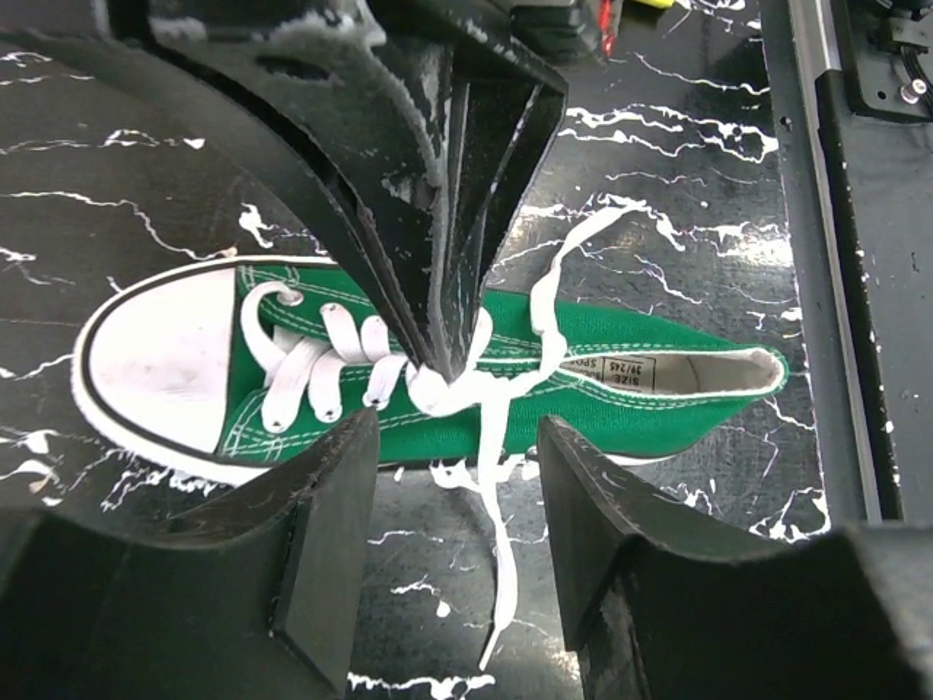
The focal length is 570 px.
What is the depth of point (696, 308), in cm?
29.7
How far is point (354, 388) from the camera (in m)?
0.204
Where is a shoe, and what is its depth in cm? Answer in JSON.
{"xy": [215, 368], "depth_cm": 20.0}
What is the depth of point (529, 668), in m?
0.240
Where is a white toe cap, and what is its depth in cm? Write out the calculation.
Position in the image: (156, 368)
Edge pixels: (150, 438), (162, 282)
Apparent size = √((162 - 150)² + (438 - 282)²) = 156 px
Actual size ≈ 5.7 cm
Distance from the camera = focal length · actual size / apparent size = 570 · 5.7 / 156 = 20.8 cm
